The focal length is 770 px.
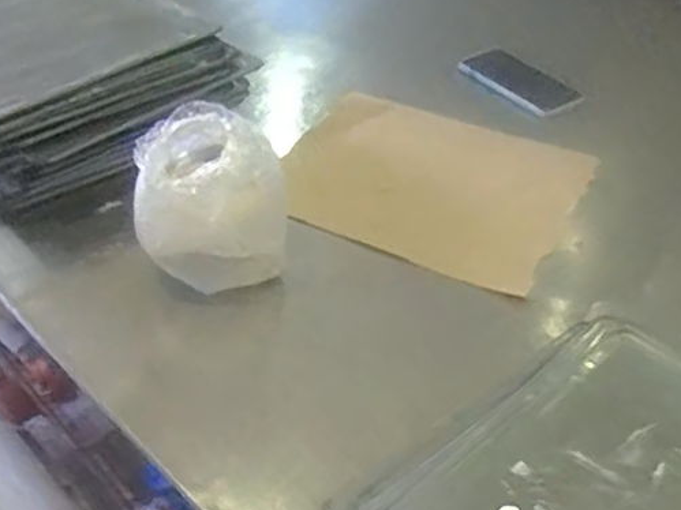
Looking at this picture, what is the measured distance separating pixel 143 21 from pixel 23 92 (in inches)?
8.01

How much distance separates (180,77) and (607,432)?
0.601m

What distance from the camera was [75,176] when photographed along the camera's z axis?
85.9 cm

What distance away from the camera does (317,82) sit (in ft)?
4.105

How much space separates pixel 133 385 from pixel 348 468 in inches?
7.62

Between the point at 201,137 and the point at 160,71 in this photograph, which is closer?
the point at 201,137

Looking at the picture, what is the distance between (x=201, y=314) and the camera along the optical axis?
727 mm

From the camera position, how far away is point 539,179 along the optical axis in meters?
0.912

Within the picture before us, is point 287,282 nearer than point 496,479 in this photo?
No

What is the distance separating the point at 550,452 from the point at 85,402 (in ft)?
2.462

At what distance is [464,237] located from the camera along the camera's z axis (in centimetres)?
87.5

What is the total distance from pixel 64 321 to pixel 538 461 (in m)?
0.435

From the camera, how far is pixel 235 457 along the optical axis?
0.627m

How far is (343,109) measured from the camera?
0.992 meters

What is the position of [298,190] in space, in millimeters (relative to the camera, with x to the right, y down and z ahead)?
(-50, -75, 895)

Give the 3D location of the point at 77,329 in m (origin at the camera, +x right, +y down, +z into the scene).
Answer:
(-0.246, 0.069, 0.696)

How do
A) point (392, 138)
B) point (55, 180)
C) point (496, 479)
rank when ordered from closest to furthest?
point (496, 479) < point (55, 180) < point (392, 138)

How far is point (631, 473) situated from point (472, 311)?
200 millimetres

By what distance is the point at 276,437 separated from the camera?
25.65 inches

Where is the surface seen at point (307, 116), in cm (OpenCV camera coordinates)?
(-5.6, -22.5, 126.1)

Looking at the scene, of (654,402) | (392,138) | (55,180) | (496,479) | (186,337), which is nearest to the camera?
(496,479)

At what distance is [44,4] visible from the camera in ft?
3.116

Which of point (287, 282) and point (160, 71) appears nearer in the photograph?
point (287, 282)
